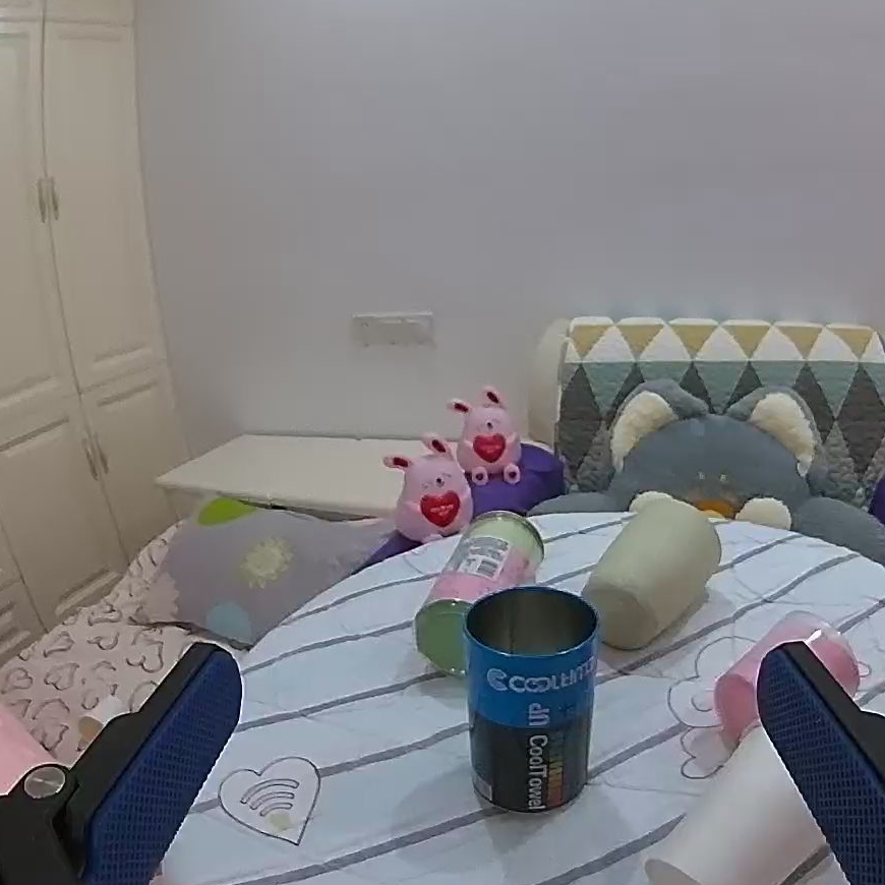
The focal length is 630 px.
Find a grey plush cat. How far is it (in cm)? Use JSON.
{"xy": [713, 459], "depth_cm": 95.7}
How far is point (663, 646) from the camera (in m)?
0.406
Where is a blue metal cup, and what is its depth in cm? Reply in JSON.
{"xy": [531, 698], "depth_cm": 26.0}
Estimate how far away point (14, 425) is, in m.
1.365
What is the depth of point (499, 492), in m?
1.015
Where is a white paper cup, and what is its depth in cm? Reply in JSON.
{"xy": [731, 835], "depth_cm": 20.7}
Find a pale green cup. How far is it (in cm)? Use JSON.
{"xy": [651, 573], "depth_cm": 40.1}
